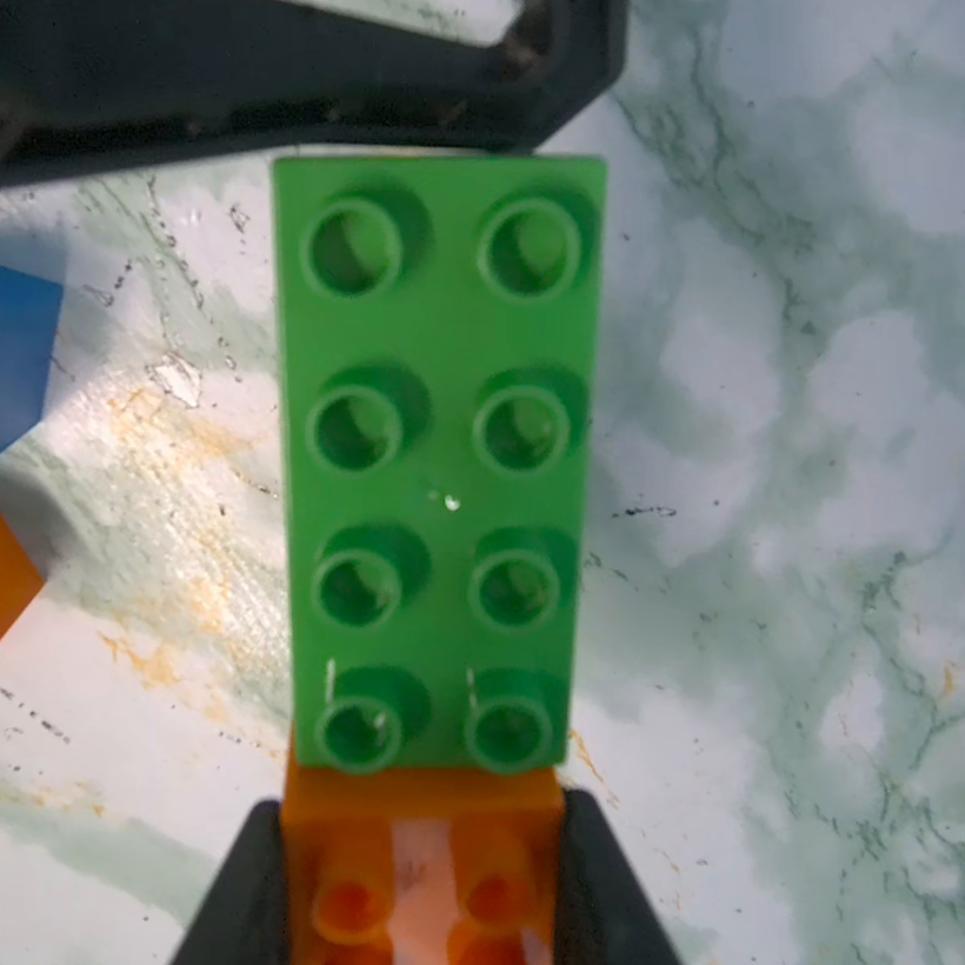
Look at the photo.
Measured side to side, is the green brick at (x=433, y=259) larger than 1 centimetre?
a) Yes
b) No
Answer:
a) Yes
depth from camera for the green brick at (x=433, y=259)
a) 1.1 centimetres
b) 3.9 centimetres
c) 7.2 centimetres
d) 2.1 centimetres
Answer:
c) 7.2 centimetres
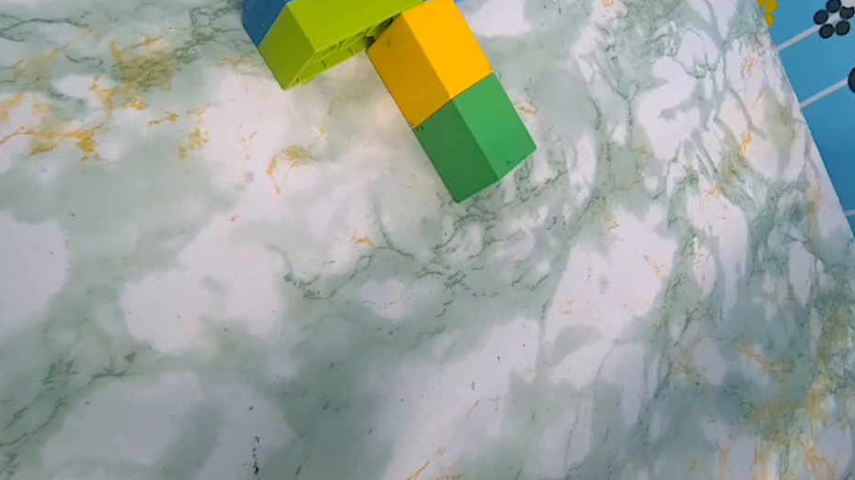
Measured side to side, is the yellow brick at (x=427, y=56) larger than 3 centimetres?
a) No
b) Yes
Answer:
b) Yes
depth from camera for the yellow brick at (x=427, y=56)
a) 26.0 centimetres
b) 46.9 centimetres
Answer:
a) 26.0 centimetres
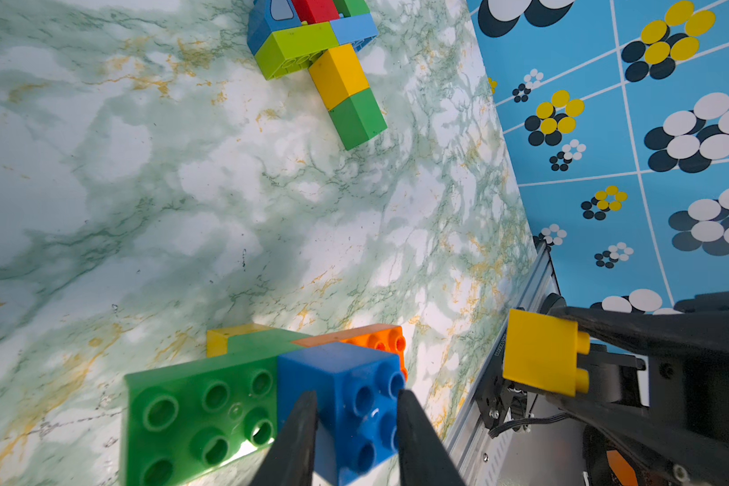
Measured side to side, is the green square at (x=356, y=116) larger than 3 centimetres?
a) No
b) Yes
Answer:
b) Yes
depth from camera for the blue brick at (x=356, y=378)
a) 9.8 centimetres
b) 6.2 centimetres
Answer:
a) 9.8 centimetres
